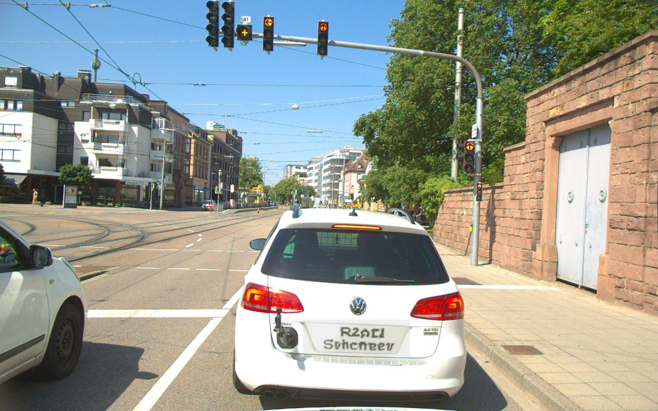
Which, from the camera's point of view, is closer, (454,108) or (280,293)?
(280,293)

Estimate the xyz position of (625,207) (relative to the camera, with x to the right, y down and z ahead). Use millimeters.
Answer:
(4499, 80, 8539)

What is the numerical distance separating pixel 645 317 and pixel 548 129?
17.1ft

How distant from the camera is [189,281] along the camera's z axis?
10.3 m

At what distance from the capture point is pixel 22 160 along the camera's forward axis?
2502 inches

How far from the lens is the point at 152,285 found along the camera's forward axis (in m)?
9.77

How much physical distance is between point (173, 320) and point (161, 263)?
6499mm

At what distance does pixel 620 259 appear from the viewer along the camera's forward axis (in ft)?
28.4

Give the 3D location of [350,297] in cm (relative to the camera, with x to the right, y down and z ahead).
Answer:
(11, 59, 357)

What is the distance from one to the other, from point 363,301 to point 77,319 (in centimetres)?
266

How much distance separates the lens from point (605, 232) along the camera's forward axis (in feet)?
31.9

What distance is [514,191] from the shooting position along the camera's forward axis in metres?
13.5

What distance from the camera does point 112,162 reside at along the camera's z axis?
7460cm

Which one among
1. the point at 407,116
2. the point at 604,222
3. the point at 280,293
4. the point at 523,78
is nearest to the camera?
the point at 280,293

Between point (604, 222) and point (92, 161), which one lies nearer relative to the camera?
point (604, 222)

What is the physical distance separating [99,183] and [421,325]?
7369cm

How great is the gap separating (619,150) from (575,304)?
2.47m

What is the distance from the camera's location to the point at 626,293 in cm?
843

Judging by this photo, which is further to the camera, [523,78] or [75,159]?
[75,159]

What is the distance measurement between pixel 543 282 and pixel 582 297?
80.3 inches

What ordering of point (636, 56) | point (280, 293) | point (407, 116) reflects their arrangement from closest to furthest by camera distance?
point (280, 293) → point (636, 56) → point (407, 116)

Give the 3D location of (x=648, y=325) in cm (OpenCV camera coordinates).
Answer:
(386, 145, 681)

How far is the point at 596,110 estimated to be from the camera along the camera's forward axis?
9751 mm
